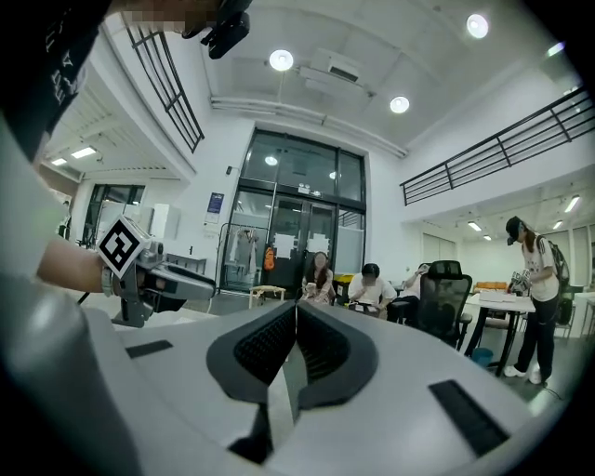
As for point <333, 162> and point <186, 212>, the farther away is point <333, 162>.
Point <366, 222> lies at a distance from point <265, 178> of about 2.9 m.
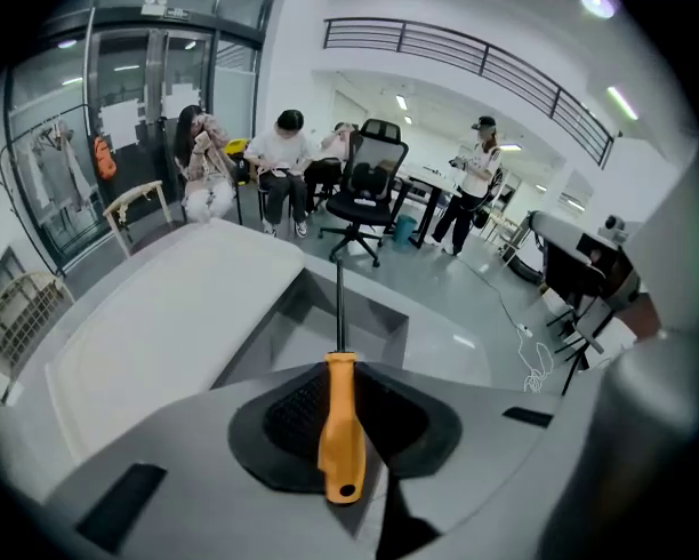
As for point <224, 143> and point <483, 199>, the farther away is point <483, 199>.
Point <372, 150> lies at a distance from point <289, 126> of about 0.7 m.
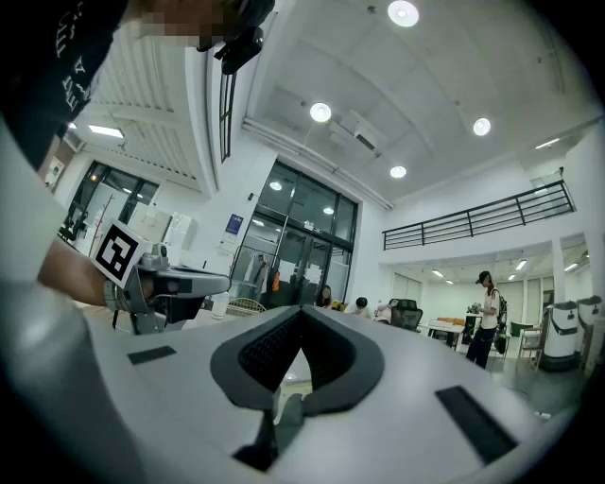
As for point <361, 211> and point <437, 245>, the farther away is point <361, 211>.
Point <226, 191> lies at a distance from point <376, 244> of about 5.1 m.
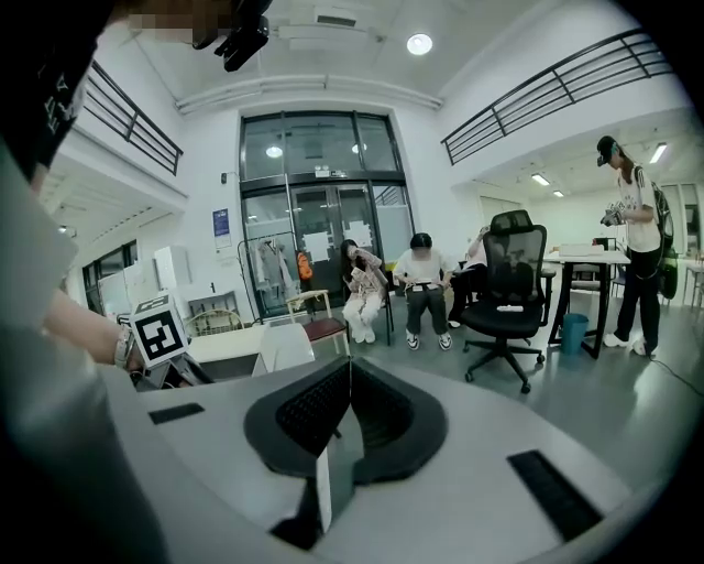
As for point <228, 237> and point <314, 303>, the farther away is point <314, 303>.
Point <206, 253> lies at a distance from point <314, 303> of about 2.1 m.
